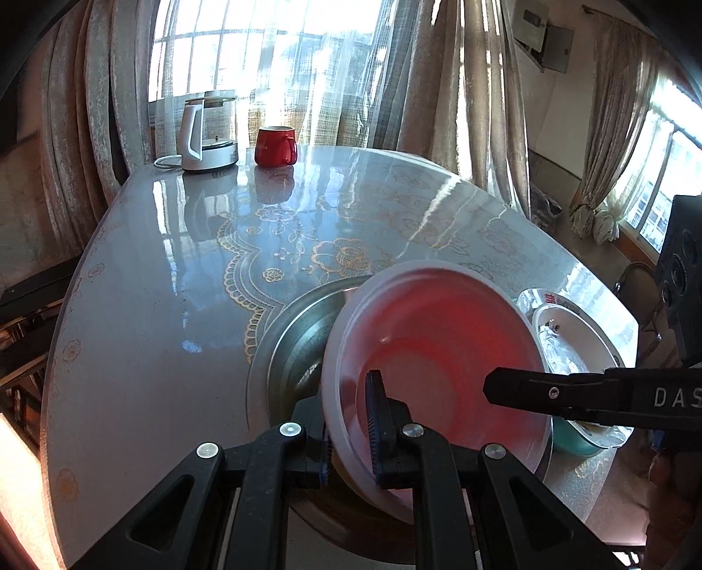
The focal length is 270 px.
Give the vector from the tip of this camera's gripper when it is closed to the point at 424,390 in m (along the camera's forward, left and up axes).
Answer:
(0.013, -0.044, -0.014)

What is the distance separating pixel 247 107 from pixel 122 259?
871mm

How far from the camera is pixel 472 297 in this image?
0.440 feet

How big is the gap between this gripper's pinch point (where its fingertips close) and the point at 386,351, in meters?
0.028

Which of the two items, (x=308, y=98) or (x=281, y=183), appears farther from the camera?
(x=308, y=98)

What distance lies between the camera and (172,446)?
4.89 inches

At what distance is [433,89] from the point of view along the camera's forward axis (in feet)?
2.669

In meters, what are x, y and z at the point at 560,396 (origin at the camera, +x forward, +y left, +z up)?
(0.076, -0.083, -0.035)

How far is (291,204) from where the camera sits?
0.375 meters

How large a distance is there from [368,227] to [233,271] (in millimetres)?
193

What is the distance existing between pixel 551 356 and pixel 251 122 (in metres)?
1.116

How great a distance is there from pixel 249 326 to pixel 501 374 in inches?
7.01

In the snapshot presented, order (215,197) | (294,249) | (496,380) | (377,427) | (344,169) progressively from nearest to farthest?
(377,427), (496,380), (294,249), (215,197), (344,169)

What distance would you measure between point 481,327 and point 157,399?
213 mm

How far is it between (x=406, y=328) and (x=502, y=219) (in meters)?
0.549

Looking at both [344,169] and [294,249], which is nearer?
[294,249]

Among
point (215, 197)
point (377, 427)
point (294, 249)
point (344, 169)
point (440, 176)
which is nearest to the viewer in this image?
point (377, 427)

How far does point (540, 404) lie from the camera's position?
0.083 m

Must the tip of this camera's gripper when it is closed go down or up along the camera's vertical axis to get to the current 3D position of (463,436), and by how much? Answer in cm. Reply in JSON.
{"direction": "down", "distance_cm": 3.9}

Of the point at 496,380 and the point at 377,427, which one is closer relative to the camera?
the point at 377,427

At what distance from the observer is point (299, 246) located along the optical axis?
0.967 feet

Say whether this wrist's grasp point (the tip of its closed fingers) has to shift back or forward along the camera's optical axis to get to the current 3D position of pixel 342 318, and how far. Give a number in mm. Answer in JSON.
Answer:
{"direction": "back", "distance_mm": 24}

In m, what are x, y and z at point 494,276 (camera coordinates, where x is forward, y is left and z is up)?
(0.327, -0.199, 0.040)

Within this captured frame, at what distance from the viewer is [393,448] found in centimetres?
7.1

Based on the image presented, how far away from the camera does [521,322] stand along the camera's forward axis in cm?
12.1

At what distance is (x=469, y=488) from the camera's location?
6.2cm

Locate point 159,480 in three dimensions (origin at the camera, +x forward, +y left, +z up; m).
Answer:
(0.106, 0.114, -0.106)
